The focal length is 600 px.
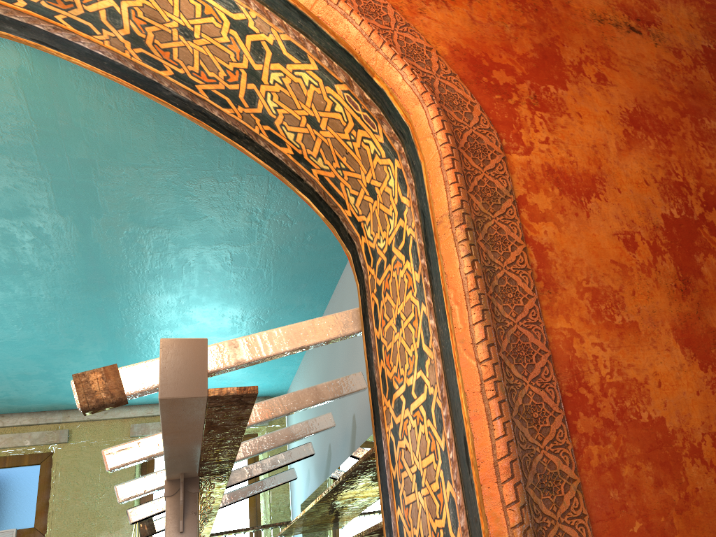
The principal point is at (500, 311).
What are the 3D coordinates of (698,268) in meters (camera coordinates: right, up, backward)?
(0.91, 0.20, -2.76)

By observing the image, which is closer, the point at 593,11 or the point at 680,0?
the point at 593,11

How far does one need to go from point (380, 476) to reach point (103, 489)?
278 inches

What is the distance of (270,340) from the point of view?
302 centimetres

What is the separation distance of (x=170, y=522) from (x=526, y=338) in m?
2.78

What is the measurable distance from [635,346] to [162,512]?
5.07m

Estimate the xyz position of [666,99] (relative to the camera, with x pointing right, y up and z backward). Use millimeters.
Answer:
(880, 1154, -3248)

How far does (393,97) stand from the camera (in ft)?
8.01

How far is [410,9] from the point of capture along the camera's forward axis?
2.65 meters

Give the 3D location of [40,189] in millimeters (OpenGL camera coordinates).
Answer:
(-3197, 843, -4113)

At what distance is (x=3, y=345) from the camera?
604 cm

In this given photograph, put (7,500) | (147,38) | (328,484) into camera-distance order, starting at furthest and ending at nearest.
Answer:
(7,500) > (328,484) > (147,38)

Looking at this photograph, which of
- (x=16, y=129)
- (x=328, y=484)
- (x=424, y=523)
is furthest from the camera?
(x=328, y=484)

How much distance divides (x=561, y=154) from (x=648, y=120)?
700 millimetres

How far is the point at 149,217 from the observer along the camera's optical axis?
4.64m

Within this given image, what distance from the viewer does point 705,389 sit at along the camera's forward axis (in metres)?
2.45

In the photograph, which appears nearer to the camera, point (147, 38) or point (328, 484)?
point (147, 38)

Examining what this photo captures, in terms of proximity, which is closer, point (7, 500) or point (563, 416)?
point (563, 416)

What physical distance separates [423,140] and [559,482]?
1395 millimetres

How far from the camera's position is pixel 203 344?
2.51 m

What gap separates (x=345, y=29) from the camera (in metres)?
2.39

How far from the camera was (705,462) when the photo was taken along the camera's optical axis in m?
2.29

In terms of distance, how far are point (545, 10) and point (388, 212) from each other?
1367 mm
